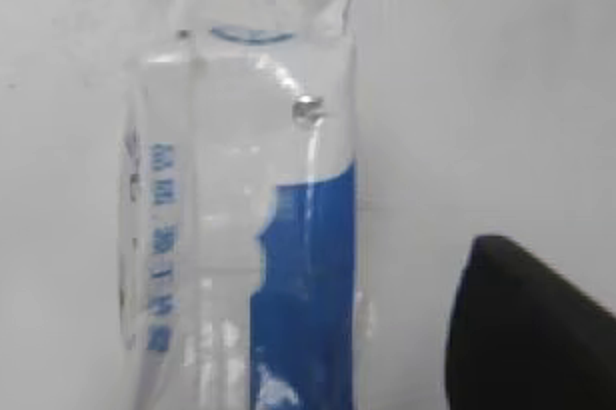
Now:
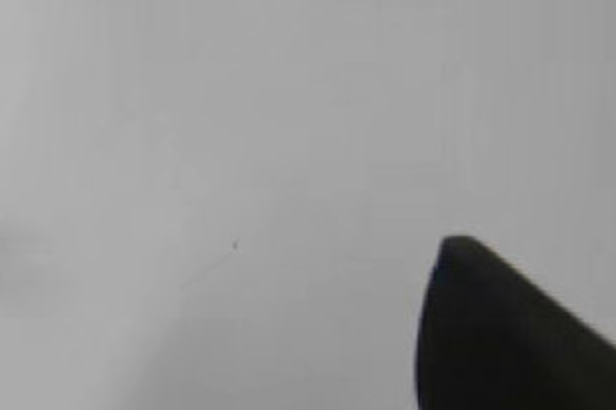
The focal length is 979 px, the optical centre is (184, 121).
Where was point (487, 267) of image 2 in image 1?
on the gripper
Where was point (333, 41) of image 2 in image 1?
hidden
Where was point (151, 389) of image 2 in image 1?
out of view
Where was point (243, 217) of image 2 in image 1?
out of view
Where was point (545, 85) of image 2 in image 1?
out of view
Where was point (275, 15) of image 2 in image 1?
hidden
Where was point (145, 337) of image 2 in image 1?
out of view
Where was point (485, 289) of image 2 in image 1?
on the gripper
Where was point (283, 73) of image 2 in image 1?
out of view
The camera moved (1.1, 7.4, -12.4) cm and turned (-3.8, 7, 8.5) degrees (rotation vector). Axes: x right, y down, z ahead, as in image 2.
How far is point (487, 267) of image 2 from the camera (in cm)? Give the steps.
Match in image 1: it moves with the camera, so can't triangulate
Depth by eye: about 11.0 cm
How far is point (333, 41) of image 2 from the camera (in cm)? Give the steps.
Match in image 1: hidden, so can't triangulate
Depth by eye: about 38.3 cm
